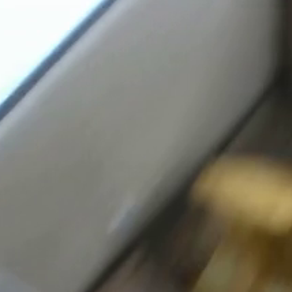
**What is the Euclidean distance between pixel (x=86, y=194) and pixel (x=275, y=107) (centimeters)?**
Approximately 21.4 centimeters.

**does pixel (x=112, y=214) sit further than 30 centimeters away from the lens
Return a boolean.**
True

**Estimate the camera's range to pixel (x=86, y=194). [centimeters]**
Approximately 50.9 centimeters.

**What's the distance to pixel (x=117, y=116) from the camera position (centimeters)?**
Approximately 50.0 centimeters.

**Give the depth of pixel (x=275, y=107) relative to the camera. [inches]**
Approximately 26.0 inches.

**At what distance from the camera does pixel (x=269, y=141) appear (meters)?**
Approximately 0.642 meters.

